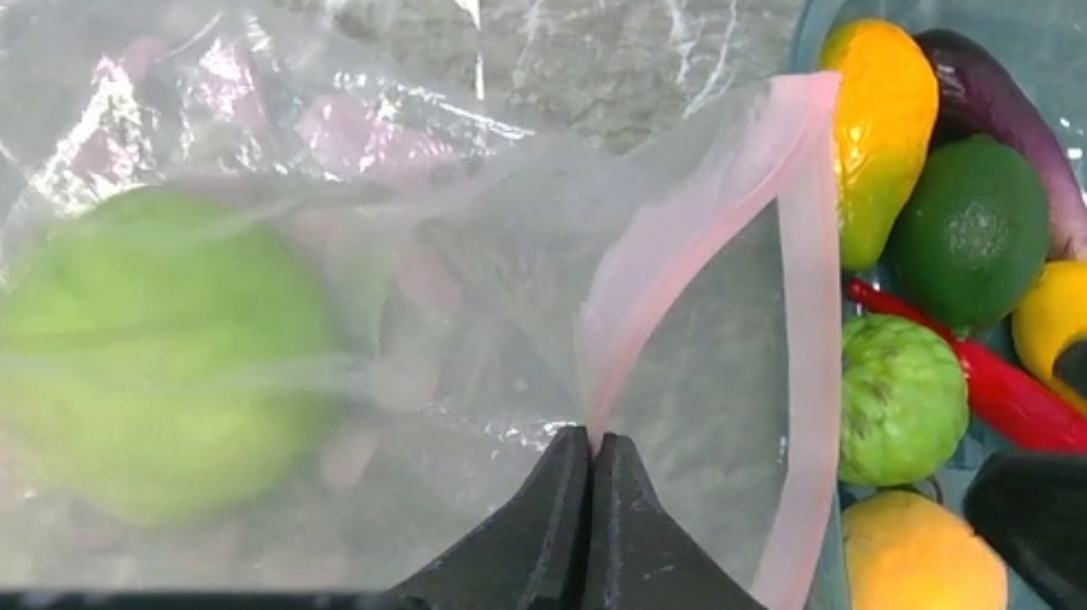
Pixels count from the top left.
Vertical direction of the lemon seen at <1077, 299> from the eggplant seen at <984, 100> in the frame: down
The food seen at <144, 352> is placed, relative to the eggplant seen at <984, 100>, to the left in this shot.
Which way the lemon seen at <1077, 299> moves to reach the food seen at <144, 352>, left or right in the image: left.
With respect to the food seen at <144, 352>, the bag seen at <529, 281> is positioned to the right in the frame.
